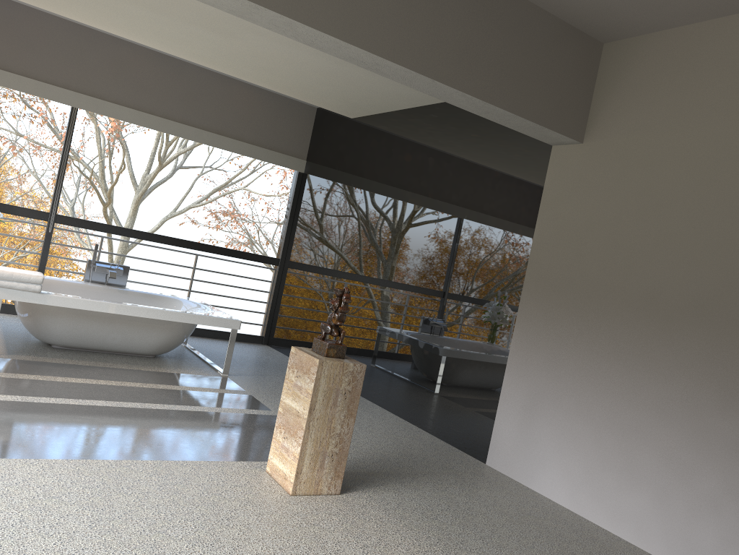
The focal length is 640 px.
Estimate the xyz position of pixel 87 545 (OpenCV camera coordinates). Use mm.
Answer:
(-1025, 998, 2327)

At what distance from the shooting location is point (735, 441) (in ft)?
10.5

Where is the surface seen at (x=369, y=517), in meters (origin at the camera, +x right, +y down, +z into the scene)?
(0.00, 1.21, 3.15)

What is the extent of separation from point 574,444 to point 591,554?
0.81 metres

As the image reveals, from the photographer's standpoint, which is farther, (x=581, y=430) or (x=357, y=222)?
(x=357, y=222)

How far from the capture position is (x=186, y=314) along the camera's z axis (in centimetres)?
544

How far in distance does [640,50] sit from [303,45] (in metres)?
2.44

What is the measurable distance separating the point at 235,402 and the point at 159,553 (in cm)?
245

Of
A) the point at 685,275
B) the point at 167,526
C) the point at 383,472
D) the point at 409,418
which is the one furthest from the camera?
the point at 409,418

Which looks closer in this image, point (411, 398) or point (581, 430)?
point (581, 430)

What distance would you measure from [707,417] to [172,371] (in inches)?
158

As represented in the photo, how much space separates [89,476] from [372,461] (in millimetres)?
1743

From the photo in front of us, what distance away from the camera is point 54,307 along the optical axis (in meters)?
5.11

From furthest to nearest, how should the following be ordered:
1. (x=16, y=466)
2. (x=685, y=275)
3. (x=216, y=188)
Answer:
(x=216, y=188), (x=685, y=275), (x=16, y=466)

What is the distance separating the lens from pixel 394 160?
6.24m

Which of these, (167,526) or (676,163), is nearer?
(167,526)

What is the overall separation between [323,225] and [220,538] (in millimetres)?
4909

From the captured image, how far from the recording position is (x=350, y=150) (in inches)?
276

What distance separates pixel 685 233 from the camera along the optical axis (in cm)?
360

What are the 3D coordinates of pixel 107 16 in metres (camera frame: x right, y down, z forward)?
(-2.17, -2.10, 5.29)

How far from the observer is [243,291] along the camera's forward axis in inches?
378

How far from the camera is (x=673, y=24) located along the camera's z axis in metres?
3.85

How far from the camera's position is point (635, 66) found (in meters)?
4.07
